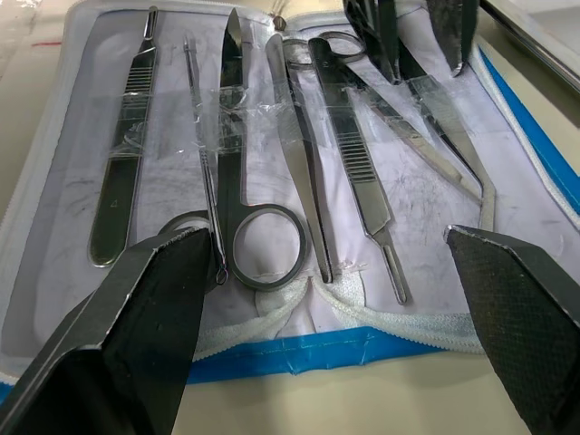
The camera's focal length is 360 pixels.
farthest of point <64, 235> and point <354, 155> - point <354, 155>
distance camera to the flat scalpel handle seen at <122, 177> - 117 mm
more remote of point <181, 130> and point <324, 385> - point <181, 130>
the instruments seen at <296, 156> vs point <527, 103> farther - point <527, 103>
